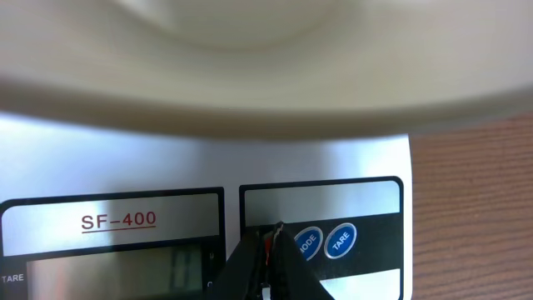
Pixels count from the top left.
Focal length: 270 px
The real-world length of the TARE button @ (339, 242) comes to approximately 1.5cm.
